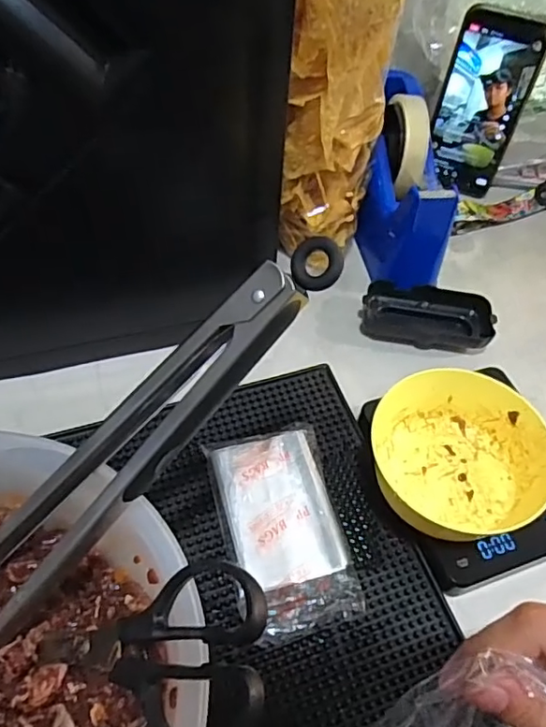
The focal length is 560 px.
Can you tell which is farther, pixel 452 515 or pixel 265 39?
pixel 452 515

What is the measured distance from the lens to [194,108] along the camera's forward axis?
0.314 metres

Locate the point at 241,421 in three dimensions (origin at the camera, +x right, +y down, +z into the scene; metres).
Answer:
(-0.024, 0.045, 0.433)

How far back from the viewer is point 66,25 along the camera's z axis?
0.898 ft

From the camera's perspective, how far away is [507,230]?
578mm

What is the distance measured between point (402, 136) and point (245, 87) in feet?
0.756

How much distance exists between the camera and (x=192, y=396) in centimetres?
24.4

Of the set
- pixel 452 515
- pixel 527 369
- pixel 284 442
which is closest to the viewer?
pixel 452 515

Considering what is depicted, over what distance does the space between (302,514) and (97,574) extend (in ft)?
0.428

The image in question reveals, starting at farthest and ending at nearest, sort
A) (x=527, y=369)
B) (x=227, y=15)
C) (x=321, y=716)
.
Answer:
(x=527, y=369)
(x=321, y=716)
(x=227, y=15)

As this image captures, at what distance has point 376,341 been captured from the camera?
490mm

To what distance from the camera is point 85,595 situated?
31.4cm

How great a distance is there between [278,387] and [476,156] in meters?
0.331

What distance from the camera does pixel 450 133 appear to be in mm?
572

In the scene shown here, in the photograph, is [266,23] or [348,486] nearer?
[266,23]

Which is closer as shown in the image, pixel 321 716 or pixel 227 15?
pixel 227 15

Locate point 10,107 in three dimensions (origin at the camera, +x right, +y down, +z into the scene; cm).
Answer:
(-13.6, -13.3, 30.1)

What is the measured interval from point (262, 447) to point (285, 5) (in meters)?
0.267

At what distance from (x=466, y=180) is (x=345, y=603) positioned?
0.456m

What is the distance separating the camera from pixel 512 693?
196 mm

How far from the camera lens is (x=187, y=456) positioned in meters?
0.410

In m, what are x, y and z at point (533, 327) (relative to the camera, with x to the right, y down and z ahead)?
(0.238, -0.033, 0.509)

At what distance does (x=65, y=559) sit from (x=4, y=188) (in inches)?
8.17
